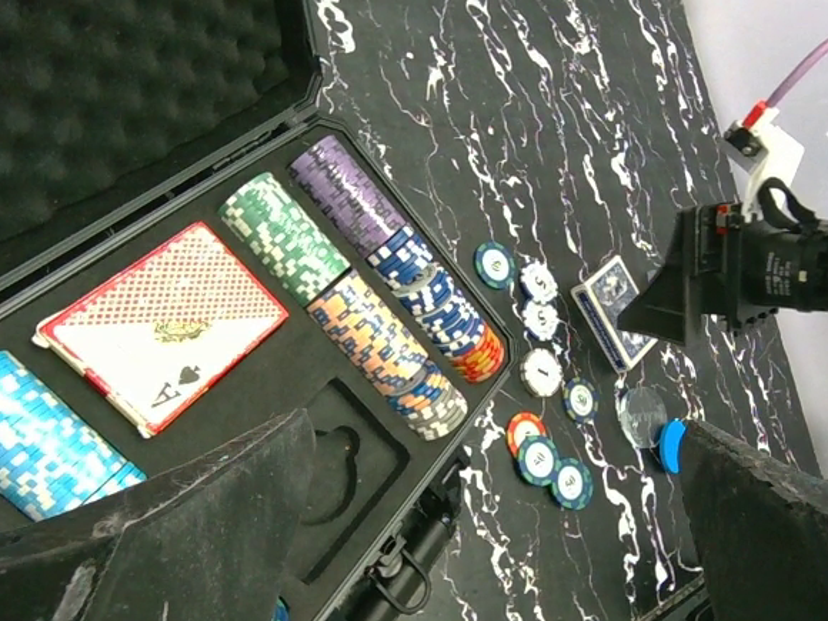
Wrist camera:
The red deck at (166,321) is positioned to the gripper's left.
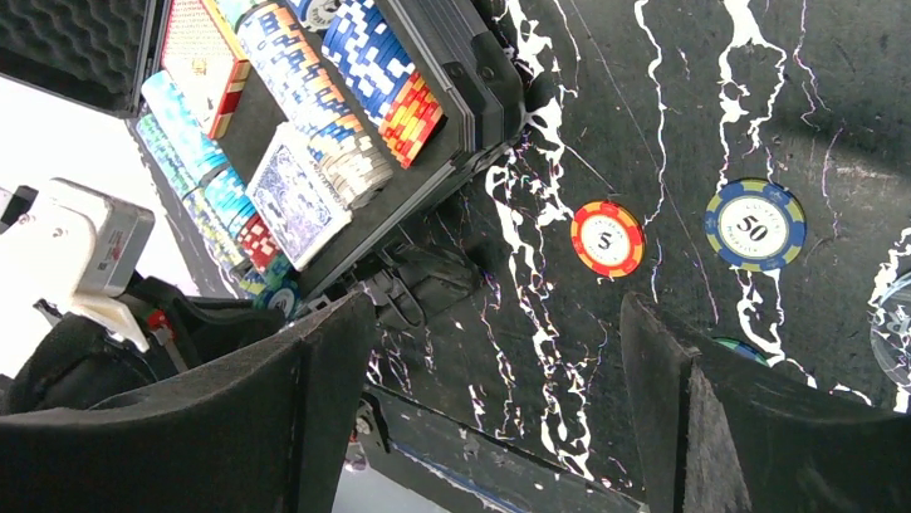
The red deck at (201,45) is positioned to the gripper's left.
